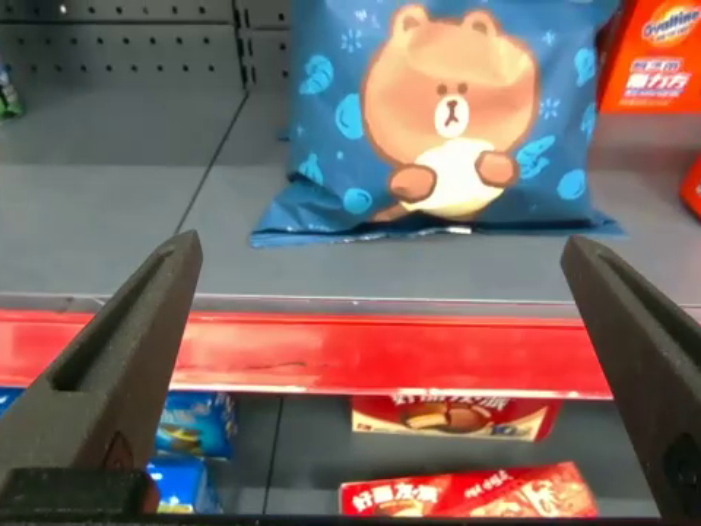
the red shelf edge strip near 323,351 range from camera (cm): 21.9
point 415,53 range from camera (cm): 20.8
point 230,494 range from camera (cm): 52.7
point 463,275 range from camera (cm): 23.1
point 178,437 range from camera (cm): 52.2
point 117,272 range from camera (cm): 23.5
